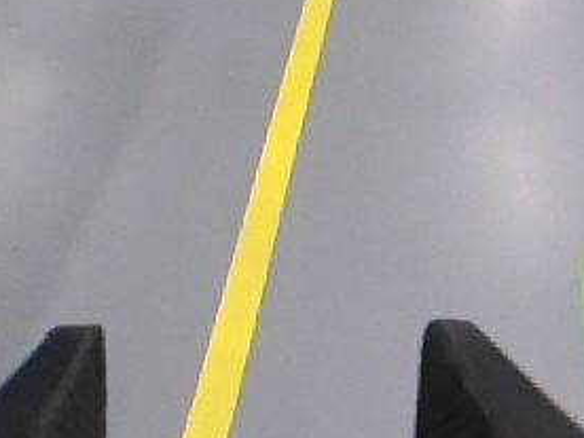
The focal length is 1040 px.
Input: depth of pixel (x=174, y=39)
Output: 203 cm
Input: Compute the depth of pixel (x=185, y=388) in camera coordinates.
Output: 140 cm
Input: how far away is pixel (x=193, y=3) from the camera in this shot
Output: 213 cm
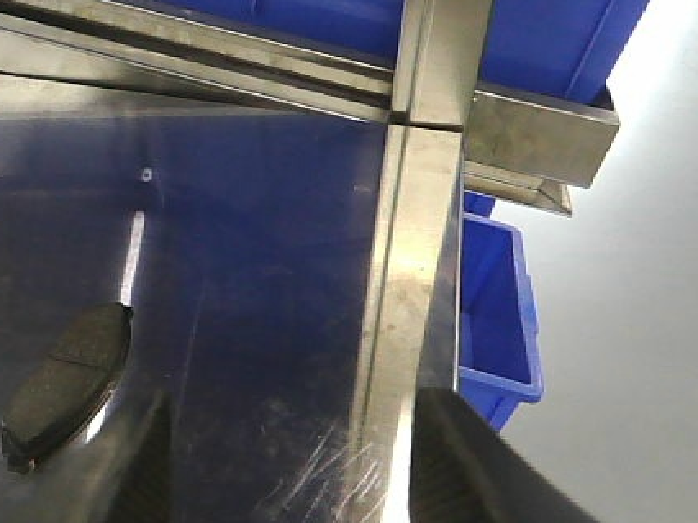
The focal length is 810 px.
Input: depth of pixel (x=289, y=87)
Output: 69 cm
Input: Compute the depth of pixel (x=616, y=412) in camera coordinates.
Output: 150 cm
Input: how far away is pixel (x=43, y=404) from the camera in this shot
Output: 39 cm
